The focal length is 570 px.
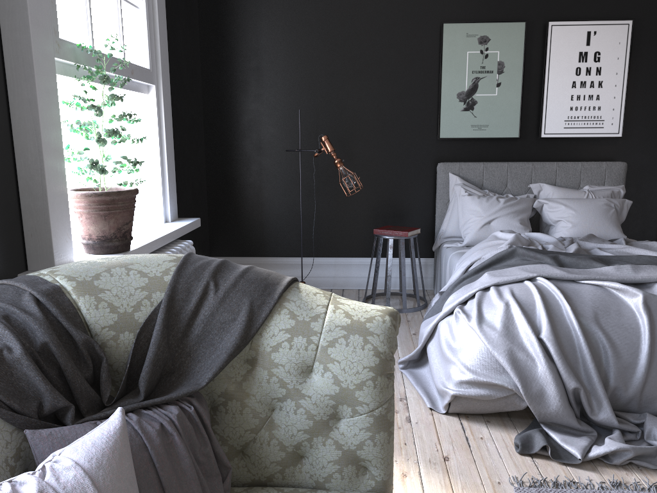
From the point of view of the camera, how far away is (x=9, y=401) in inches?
52.7

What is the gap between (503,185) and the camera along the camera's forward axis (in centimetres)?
548

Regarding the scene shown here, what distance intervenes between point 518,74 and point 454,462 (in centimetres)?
400

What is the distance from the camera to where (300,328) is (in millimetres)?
1813

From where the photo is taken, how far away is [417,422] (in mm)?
3101

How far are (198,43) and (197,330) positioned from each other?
14.7 feet

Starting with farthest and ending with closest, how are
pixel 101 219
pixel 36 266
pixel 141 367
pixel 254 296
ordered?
1. pixel 101 219
2. pixel 36 266
3. pixel 254 296
4. pixel 141 367

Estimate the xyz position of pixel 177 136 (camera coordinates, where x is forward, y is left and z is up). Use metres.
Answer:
(4.88, 1.30, 1.04)

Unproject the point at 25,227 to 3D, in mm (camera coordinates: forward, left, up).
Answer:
(2635, 1401, 140)

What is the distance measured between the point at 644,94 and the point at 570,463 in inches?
164

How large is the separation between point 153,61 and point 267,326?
115 inches

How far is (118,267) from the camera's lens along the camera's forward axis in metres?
1.76

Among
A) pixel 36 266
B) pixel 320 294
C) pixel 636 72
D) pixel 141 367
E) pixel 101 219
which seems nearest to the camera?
pixel 141 367

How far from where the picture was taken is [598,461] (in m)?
2.71

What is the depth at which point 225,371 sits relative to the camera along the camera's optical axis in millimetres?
1780

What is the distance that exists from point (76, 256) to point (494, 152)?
4.07 m

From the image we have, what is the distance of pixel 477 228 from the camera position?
16.3 feet

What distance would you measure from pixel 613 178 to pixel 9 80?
16.6 ft

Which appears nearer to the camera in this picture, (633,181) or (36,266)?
(36,266)

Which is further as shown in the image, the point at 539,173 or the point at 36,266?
the point at 539,173

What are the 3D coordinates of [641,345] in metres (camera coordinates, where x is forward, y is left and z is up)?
(3.03, -1.66, -0.47)

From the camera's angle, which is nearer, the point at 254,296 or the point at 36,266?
the point at 254,296

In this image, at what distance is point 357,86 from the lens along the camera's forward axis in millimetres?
5536
